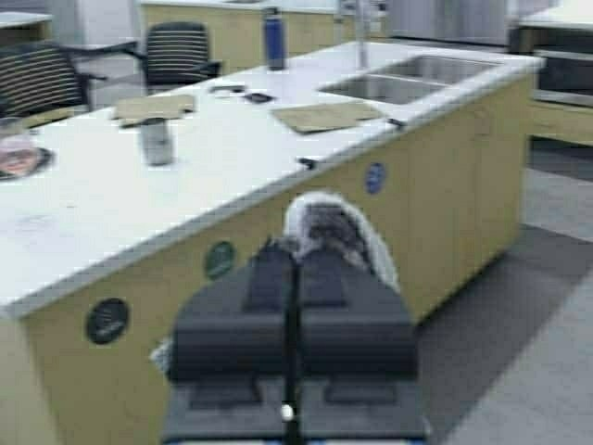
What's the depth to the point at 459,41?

3.80m

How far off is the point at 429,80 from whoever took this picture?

2.50m

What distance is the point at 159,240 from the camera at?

1.12m

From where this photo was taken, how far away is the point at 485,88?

2.02m

